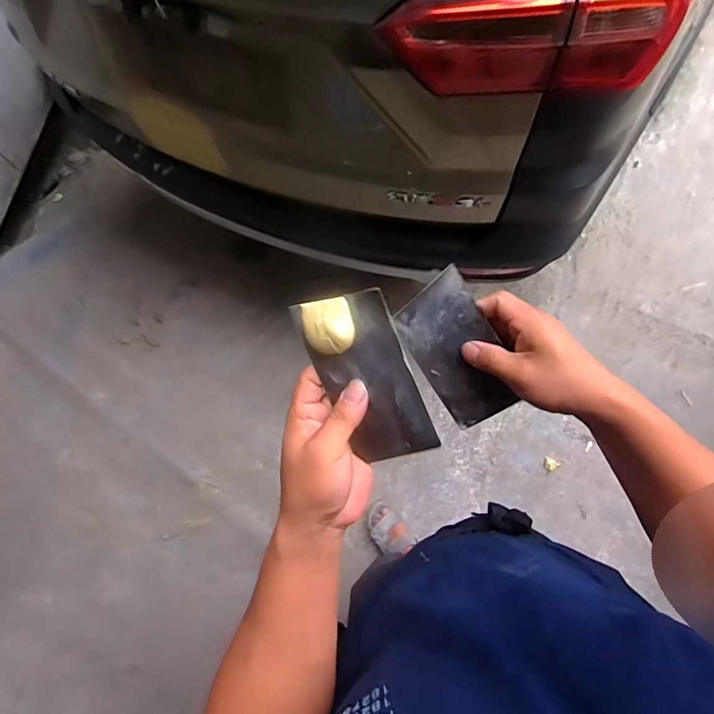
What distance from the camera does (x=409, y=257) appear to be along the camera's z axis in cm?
110.7

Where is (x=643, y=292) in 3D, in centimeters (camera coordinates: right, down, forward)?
(105.1, -23.6, 164.7)

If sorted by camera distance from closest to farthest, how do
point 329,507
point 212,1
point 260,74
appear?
point 329,507 → point 212,1 → point 260,74

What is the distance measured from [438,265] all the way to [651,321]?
3.288ft

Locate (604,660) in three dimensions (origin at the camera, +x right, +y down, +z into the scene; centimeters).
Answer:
(13.8, 16.9, 25.0)

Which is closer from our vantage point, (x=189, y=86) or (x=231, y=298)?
(x=189, y=86)

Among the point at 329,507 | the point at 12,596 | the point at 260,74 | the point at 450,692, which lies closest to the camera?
the point at 450,692

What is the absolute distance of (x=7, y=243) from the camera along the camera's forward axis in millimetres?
1953

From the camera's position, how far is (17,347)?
1.642 meters

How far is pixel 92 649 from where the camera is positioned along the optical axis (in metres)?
1.324

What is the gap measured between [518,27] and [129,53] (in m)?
0.762

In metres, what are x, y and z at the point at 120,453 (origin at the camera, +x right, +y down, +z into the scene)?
(-0.790, 0.321, 1.500)

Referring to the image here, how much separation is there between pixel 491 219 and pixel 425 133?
9.37 inches

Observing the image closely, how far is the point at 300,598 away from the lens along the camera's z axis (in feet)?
1.101

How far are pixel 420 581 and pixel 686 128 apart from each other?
221.8 centimetres

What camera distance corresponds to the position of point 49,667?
4.413ft

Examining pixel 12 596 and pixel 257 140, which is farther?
pixel 12 596

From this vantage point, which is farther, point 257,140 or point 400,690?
point 257,140

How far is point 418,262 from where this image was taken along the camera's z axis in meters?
1.107

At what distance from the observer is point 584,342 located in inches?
61.86

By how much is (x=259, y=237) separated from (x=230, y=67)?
476mm

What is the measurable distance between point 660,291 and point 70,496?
2166 mm

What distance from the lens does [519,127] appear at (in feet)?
2.345
